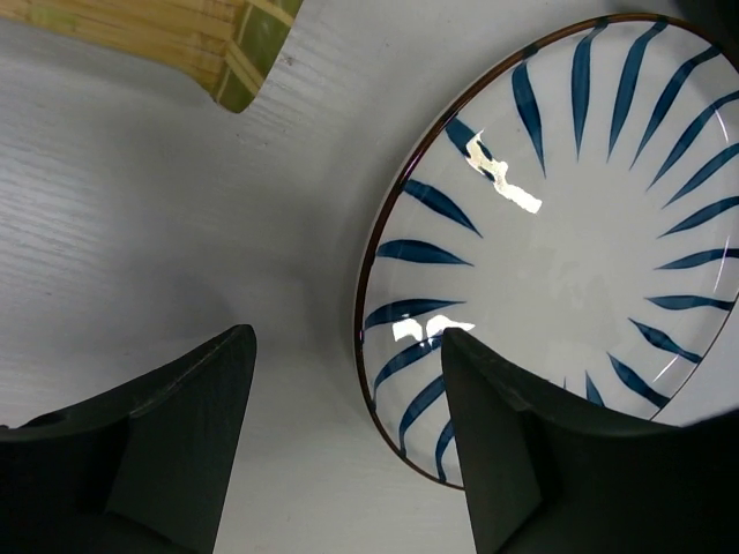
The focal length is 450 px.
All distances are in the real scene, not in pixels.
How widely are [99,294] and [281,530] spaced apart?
127 mm

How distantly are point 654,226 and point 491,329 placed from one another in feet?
0.292

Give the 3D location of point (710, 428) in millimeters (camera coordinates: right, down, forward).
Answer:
(31, 13, 39)

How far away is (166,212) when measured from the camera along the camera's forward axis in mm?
131

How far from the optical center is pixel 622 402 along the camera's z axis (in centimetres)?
23.5

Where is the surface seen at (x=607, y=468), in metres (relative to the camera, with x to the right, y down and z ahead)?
(0.027, 0.021, 0.050)

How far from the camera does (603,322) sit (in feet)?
0.710

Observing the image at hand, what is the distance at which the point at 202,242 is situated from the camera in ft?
0.453

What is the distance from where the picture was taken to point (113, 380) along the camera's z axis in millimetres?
144

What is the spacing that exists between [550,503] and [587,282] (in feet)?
0.527

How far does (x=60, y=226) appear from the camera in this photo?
12.3cm

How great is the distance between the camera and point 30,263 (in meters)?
0.123

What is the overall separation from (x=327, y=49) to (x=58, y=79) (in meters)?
0.070

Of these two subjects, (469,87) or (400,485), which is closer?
(469,87)

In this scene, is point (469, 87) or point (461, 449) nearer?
point (461, 449)

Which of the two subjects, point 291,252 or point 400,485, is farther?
point 400,485

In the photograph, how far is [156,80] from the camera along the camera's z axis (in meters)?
0.118

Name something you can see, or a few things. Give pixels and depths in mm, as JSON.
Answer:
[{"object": "striped plate", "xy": [554, 254], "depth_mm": 191}]
